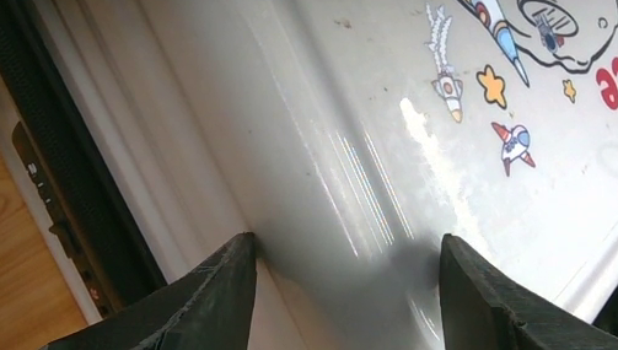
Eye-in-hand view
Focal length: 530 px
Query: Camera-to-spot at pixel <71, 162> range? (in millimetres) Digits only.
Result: 185
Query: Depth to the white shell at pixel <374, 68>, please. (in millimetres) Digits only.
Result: 149
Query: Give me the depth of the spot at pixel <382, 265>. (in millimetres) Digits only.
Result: 140
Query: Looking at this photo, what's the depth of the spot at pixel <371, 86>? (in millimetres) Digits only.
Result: 147
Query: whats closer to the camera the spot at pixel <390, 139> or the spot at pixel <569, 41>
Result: spot at pixel <390, 139>
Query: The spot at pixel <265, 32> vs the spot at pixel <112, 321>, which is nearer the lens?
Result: spot at pixel <112, 321>
